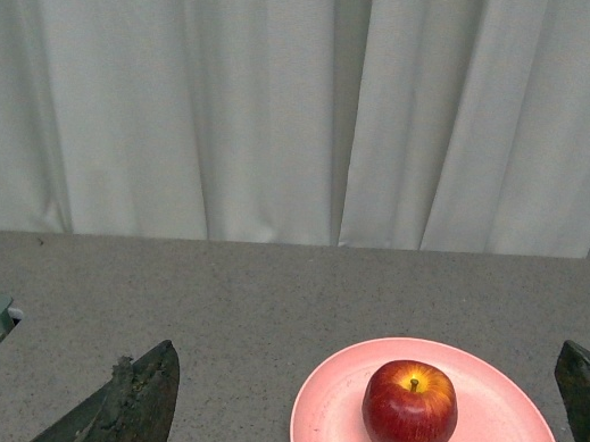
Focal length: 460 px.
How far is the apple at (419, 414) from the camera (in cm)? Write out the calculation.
Actual span ≈ 7.6 cm
Endpoints: (363, 396), (455, 426)
Span in pixels = √((455 - 363)² + (426 - 396)²) = 97 px
Distance from the camera = focal length × actual span / span in pixels = 460 × 7.6 / 97 = 36.0 cm
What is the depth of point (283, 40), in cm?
54.2
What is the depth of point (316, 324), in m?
0.55
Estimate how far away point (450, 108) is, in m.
0.60
